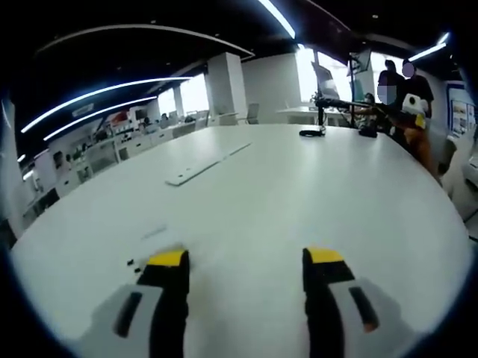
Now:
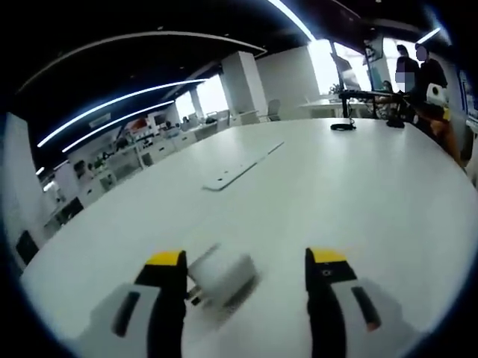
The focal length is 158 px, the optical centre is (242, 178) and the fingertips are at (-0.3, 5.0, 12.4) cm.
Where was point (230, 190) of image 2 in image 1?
[190, 186]
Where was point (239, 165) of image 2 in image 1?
[203, 163]
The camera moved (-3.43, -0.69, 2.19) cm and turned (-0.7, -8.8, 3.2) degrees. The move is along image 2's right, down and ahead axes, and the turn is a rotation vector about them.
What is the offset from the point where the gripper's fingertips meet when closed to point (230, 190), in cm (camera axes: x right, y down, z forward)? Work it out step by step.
Match in image 1: (190, 186)
Lens distortion: too large to triangulate
Estimated depth ≈ 28.1 cm
Right of the camera = (x - centre x) × depth / focal length = (230 - 242) × 28.1 / 158 = -2.1 cm
Down from the camera = (y - centre y) × depth / focal length = (190 - 178) × 28.1 / 158 = 2.1 cm
From the fingertips = (right, down, depth) - fingertips = (-2.1, 2.1, 28.1) - (-0.3, 5.0, 12.4) = (-1.8, -2.9, 15.7) cm
Would the fingertips close on that exact spot? no
